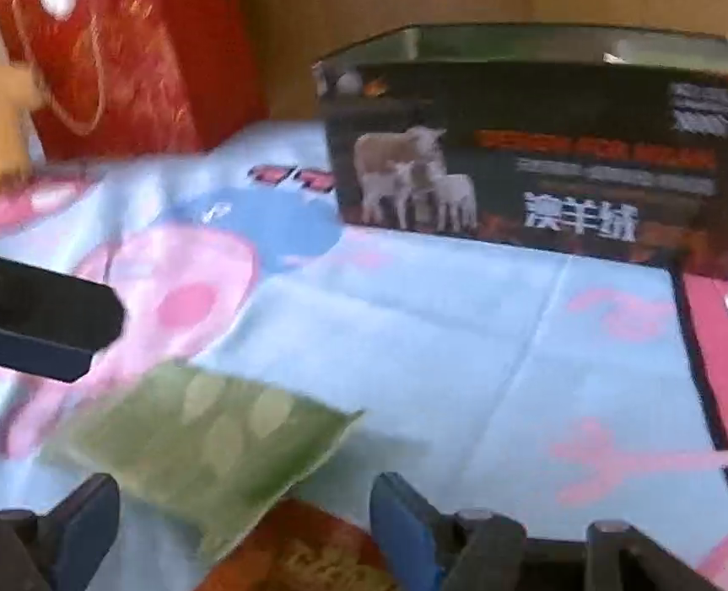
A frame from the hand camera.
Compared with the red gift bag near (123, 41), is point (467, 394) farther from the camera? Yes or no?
No
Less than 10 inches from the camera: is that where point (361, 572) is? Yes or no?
Yes
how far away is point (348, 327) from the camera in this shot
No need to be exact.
About 24 centimetres
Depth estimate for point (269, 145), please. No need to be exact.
About 46 centimetres
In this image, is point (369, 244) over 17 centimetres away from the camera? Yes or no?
Yes
